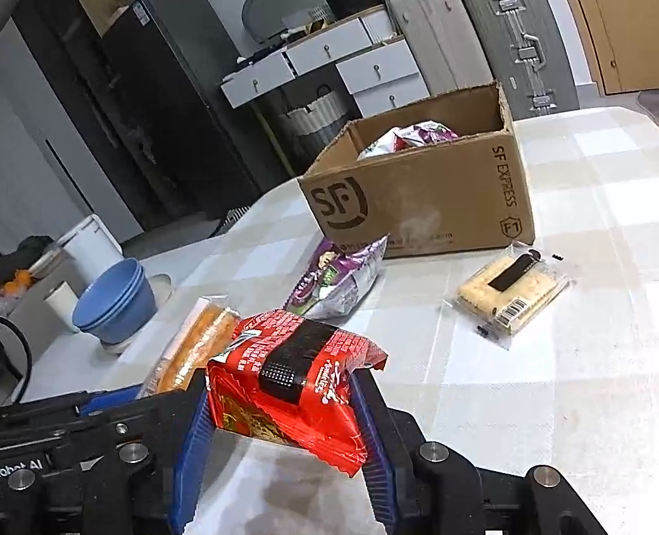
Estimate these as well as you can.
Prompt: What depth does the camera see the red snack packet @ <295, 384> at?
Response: 0.109 m.

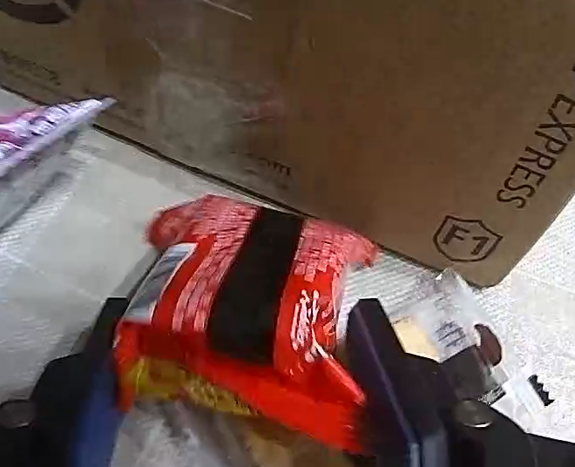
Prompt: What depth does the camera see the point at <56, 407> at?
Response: 0.080 m.

